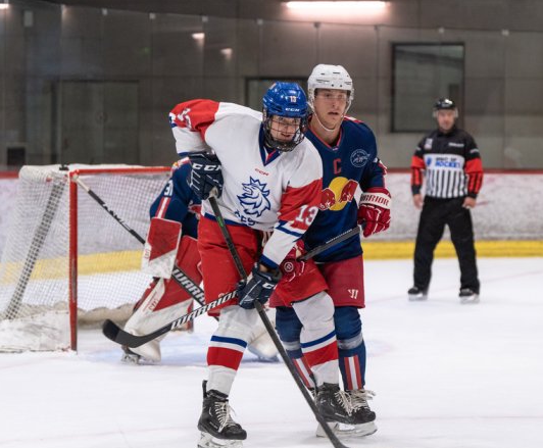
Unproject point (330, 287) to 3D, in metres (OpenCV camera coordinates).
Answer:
(0.17, 0.18, 6.78)

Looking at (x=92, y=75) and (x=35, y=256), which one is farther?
(x=92, y=75)

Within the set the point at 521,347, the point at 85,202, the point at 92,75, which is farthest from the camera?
the point at 92,75

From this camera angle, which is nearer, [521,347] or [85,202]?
[521,347]

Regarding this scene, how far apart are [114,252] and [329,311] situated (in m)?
4.27

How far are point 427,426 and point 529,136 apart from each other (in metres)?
12.1

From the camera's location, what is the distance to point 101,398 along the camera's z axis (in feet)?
25.4

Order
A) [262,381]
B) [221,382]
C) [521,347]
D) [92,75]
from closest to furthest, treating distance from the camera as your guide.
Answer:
[221,382], [262,381], [521,347], [92,75]

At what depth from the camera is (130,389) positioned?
805cm

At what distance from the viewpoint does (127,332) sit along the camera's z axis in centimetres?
903

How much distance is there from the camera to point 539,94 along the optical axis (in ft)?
63.6

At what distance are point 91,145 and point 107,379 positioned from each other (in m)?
7.95

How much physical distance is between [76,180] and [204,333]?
53.9 inches

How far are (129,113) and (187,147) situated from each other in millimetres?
10511

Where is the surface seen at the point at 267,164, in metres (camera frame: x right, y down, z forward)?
(-0.01, -0.16, 6.21)

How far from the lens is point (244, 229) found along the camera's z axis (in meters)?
6.50

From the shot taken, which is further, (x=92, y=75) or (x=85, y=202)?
(x=92, y=75)

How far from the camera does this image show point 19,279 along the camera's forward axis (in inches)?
379

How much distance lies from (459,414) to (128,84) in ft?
32.7

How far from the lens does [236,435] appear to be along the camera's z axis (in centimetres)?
613

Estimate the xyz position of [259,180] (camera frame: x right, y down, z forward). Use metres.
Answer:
(-0.03, -0.12, 6.25)

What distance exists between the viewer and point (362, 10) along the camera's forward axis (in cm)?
2192

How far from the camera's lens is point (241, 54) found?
60.4 ft
